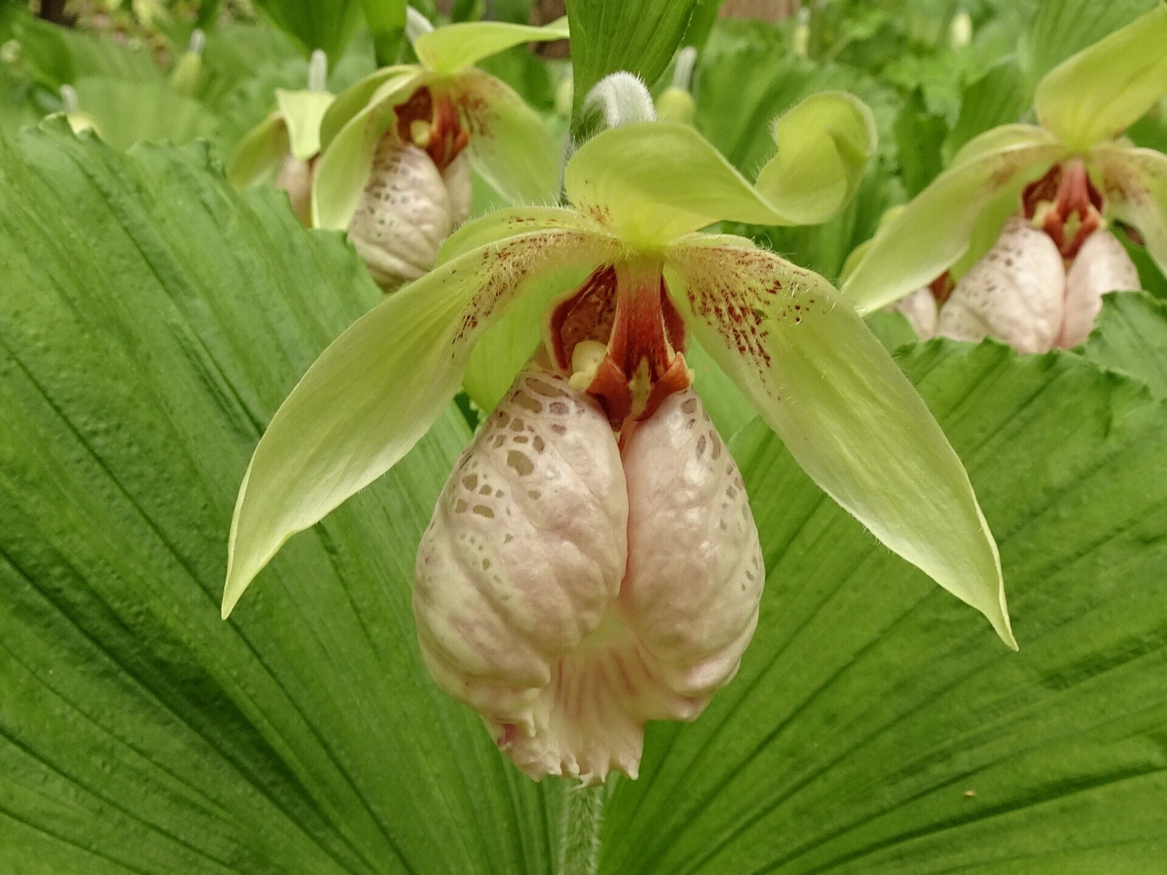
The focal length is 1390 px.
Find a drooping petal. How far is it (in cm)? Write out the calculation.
Position in the image: (840, 411)
Edge pixels: (697, 247), (1012, 643)
Size in pixels = sqrt((1012 - 697)^2 + (643 - 247)^2) = 506 px
Physical size: about 6.3 cm
Depth = focal length * physical size / size in pixels = 1390 * 6.3 / 506 = 17.3 cm
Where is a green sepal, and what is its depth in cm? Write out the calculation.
Position in the image: (479, 41)
Edge pixels: (416, 51), (566, 26)
Size in pixels = sqrt((566 - 416)^2 + (51 - 26)^2) = 152 px
Physical size: about 3.8 cm
Depth = focal length * physical size / size in pixels = 1390 * 3.8 / 152 = 34.8 cm
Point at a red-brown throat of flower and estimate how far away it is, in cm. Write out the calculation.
Position in the image: (622, 340)
Edge pixels: (606, 266), (639, 419)
Size in pixels = sqrt((639 - 606)^2 + (419 - 266)^2) = 157 px
Physical size: about 2.0 cm
Depth = focal length * physical size / size in pixels = 1390 * 2.0 / 157 = 17.7 cm
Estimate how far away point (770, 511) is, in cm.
22.2
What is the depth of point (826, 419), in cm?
17.5
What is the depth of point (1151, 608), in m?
0.191
